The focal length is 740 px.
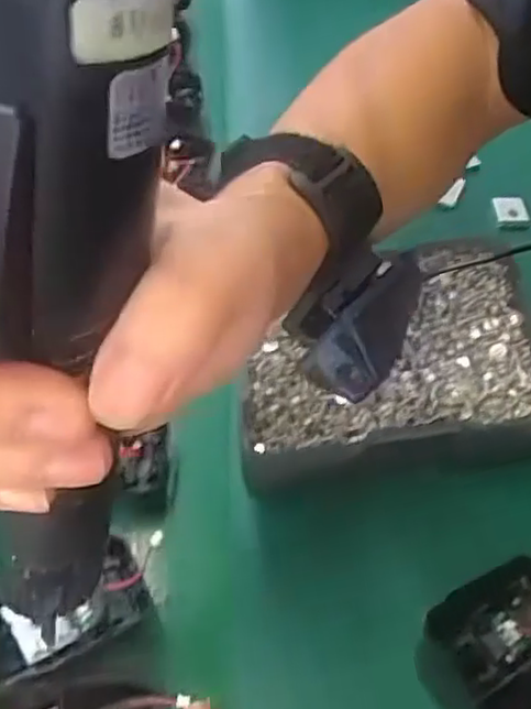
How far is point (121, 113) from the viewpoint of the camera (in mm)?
128

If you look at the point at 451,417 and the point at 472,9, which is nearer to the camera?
the point at 472,9

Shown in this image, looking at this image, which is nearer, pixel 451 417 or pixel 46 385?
pixel 46 385

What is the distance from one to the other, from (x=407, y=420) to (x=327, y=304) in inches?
3.89

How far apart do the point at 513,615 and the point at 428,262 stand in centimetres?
17.8

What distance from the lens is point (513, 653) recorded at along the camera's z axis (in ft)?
1.033

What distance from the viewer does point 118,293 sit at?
0.552 ft

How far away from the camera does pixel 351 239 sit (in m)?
0.270

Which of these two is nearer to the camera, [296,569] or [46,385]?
[46,385]

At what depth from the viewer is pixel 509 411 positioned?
1.141ft

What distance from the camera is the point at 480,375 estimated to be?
0.364 meters

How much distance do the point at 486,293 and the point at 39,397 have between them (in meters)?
0.286

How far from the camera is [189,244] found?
0.542ft

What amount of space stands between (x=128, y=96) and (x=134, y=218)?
0.121 ft

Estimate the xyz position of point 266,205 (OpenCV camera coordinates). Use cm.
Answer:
(0.0, -5.0, 24.4)

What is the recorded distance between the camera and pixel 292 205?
247 mm

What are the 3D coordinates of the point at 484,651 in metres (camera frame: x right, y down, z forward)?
(0.093, 0.124, 0.320)

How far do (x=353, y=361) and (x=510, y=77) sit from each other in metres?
0.151

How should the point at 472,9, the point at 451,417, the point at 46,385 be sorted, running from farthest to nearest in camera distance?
the point at 451,417
the point at 472,9
the point at 46,385

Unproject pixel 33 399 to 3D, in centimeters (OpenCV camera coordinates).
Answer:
(-4.8, 0.9, 15.8)

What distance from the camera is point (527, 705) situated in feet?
1.016

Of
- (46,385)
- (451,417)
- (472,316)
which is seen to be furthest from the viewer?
(472,316)

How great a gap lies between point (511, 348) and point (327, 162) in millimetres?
167
